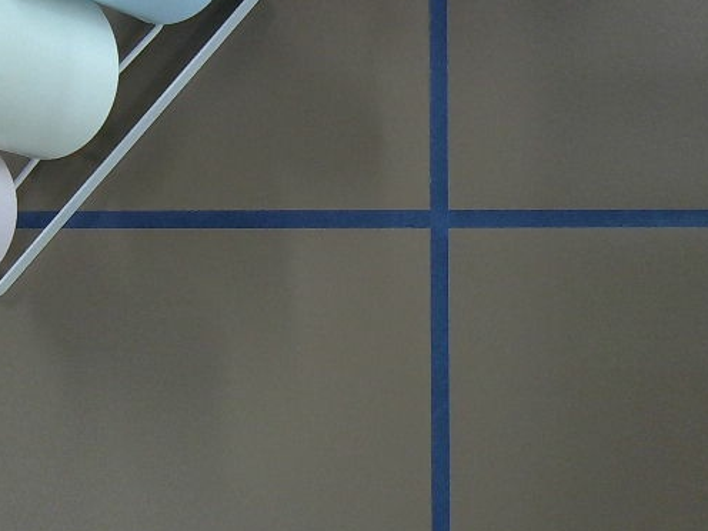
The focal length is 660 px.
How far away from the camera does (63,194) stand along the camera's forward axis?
0.357 meters

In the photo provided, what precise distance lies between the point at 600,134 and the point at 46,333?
32.4 cm

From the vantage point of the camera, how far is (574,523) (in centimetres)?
37.0

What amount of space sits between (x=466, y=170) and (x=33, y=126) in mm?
220

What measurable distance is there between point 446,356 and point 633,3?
22.0cm

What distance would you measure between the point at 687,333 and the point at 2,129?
1.152 ft

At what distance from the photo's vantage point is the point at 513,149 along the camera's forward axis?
37.0 centimetres

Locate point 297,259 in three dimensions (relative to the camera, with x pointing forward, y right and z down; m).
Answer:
(0.364, -0.031, -0.004)

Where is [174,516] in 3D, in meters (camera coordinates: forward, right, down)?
(0.361, -0.098, 0.137)

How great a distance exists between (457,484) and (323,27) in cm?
26.1

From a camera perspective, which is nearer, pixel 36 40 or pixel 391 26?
pixel 36 40

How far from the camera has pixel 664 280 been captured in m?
0.373

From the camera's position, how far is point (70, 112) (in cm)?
25.8

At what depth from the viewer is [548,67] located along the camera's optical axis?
371mm

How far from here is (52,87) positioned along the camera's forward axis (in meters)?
0.246

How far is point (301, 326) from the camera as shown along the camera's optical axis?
364mm

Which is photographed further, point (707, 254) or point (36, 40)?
point (707, 254)

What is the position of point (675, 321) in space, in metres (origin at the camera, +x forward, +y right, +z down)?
(0.373, 0.175, 0.031)

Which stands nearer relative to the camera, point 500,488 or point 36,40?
point 36,40

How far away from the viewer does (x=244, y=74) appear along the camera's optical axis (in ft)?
1.193
